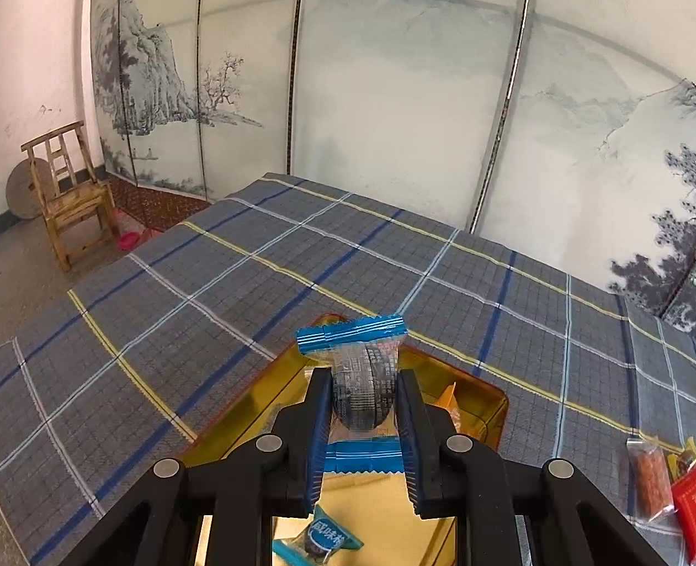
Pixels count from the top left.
In the depth comparison of the point at 478,528 and the blue-ended snack packet at 360,375, the closer one is the point at 478,528.
In the depth comparison of the point at 408,148 and the point at 104,376, the closer one is the point at 104,376.
Between the point at 252,176 and the point at 548,108, the greater distance from the camera belongs to the point at 252,176.
Checking the point at 266,136 against the point at 638,221, the farther from the camera turns out to be the point at 266,136.
A string stretched from the point at 478,528 to the blue-ended snack packet at 360,375 would measure 2.7 inches.
The point at 408,148 and the point at 252,176 sit about 20.9 inches from each other.
